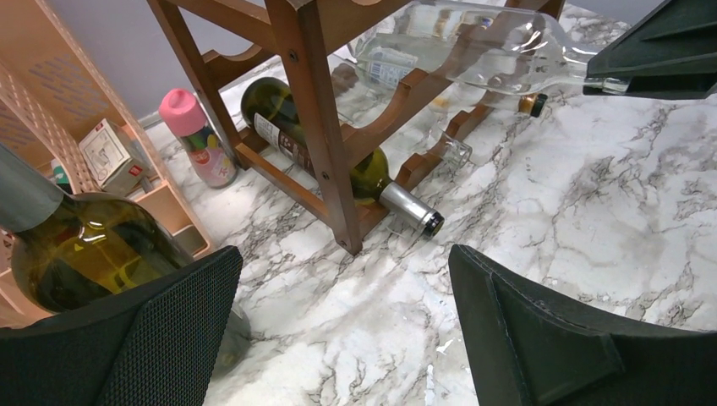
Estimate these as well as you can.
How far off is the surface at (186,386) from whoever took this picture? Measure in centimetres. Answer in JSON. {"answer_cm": 10.2}
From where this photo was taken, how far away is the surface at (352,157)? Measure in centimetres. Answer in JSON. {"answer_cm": 31.0}
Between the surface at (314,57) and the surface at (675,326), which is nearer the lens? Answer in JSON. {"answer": "surface at (314,57)"}
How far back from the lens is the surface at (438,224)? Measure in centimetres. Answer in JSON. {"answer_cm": 37.6}
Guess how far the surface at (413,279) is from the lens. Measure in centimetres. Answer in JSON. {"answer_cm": 37.7}
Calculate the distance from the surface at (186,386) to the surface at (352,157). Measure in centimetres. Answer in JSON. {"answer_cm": 23.1}
